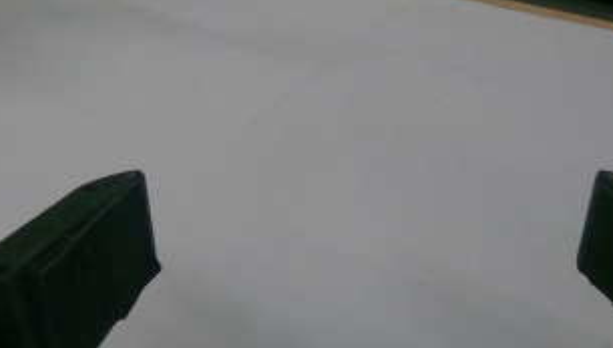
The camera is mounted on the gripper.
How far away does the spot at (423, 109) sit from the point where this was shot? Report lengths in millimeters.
About 251 millimeters
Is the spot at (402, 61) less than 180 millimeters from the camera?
No
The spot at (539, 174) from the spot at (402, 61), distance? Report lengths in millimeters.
About 127 millimeters
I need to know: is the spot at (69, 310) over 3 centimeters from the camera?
Yes
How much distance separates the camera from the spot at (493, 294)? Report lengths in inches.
About 6.1 inches
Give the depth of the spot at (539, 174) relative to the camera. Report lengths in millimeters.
About 209 millimeters
